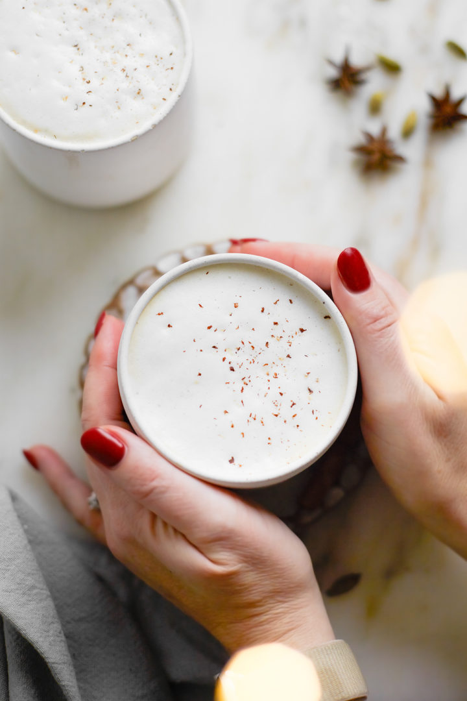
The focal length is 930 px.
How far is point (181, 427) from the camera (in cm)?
33.0
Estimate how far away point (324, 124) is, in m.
0.437
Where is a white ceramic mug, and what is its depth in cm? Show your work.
Position in the image: (237, 368)
Edges: (130, 314), (344, 423)
Apparent size = √((344 − 130)² + (423 − 314)²) = 240 px
Actual size ≈ 8.6 cm
Depth = focal length × actual size ÷ apparent size = 930 × 8.6 ÷ 240 = 33.3 cm
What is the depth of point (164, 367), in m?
0.331
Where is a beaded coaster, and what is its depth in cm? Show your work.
Position in the image: (320, 472)
Edges: (135, 274), (346, 493)
Apparent size = √((346 − 135)² + (493 − 274)²) = 304 px
Actual size ≈ 13.6 cm
Depth = focal length × actual size ÷ apparent size = 930 × 13.6 ÷ 304 = 41.6 cm
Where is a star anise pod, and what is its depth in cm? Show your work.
Position in the image: (378, 151)
Edges: (360, 143), (403, 163)
Apparent size = √((403 − 360)² + (163 − 143)²) = 47 px
Actual size ≈ 2.1 cm
Depth = focal length × actual size ÷ apparent size = 930 × 2.1 ÷ 47 = 41.6 cm
